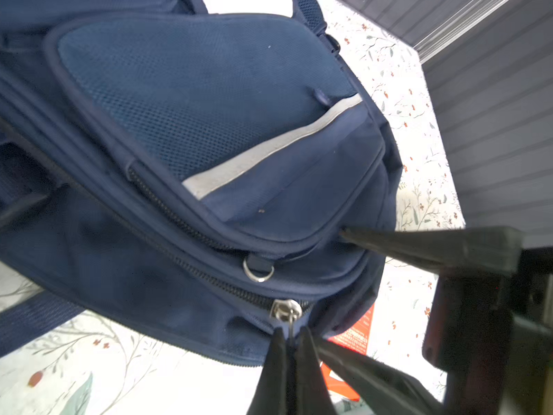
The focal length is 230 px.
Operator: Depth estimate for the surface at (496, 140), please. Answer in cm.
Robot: 52.7 centimeters
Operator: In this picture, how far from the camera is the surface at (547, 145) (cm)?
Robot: 45.7 centimeters
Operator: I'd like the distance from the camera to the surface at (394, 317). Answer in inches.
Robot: 13.5 inches
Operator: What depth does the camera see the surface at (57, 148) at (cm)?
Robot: 10.0 centimeters
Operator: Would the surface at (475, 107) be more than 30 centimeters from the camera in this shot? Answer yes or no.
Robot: yes
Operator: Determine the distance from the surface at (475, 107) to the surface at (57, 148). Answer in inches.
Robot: 30.8 inches
